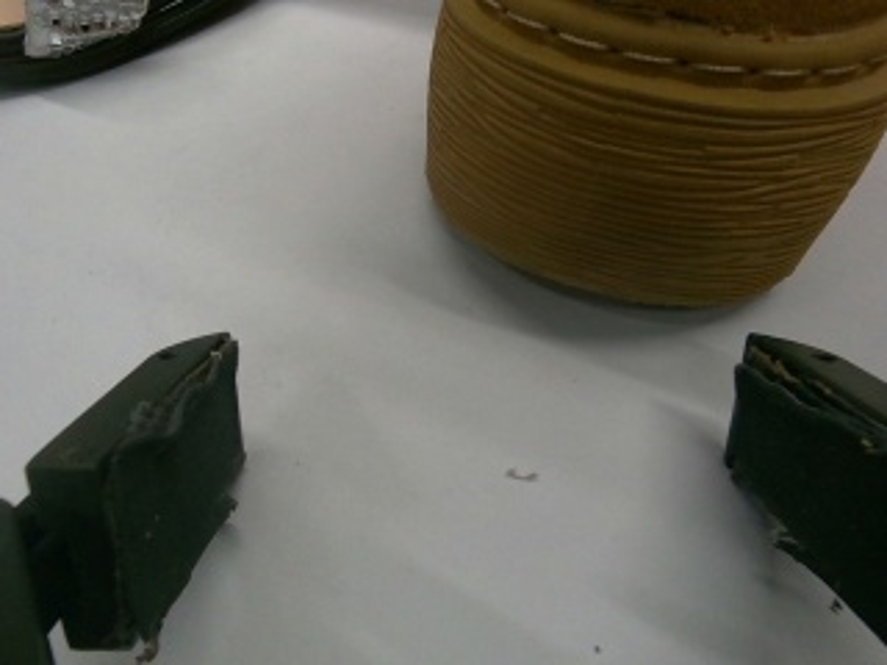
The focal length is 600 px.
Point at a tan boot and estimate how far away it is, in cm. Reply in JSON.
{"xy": [680, 153], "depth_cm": 8.9}
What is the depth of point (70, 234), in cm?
13.6
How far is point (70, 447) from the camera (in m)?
0.061
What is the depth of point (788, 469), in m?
0.075
